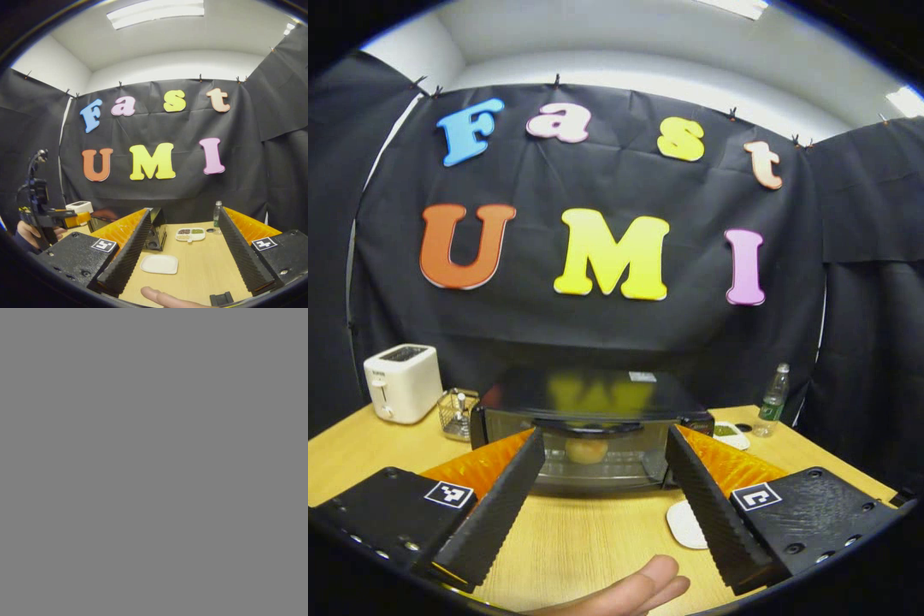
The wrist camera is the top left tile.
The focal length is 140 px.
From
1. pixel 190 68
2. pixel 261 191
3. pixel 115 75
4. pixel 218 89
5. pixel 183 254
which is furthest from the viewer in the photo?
pixel 115 75

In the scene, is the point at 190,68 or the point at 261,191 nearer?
the point at 261,191

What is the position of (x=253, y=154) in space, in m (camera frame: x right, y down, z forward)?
(0.768, 0.002, 0.860)

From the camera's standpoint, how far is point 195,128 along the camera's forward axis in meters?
1.018

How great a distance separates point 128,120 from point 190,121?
1.739 feet

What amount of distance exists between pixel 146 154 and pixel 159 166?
5.89 inches

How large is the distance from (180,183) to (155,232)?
0.524 meters

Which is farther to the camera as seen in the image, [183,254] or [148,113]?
[148,113]

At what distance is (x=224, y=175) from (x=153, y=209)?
0.593m

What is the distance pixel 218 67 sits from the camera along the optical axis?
1310 millimetres

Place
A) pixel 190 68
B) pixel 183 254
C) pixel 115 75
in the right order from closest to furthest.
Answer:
pixel 183 254 → pixel 190 68 → pixel 115 75

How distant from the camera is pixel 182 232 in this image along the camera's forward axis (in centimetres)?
64.6

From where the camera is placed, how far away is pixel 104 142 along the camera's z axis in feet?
3.710

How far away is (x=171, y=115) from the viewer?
1082 mm

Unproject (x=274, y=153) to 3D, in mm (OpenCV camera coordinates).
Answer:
(857, -11, 704)

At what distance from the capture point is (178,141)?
1.036 meters

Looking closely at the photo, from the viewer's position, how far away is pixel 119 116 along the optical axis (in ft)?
3.773

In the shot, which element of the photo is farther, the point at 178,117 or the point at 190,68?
the point at 190,68

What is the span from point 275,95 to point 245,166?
2.257 feet

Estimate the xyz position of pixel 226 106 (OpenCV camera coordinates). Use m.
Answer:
(0.604, -0.482, 0.998)

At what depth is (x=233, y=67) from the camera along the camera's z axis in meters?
1.260

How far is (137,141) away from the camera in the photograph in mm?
1096

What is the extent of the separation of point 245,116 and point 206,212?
96.2 centimetres
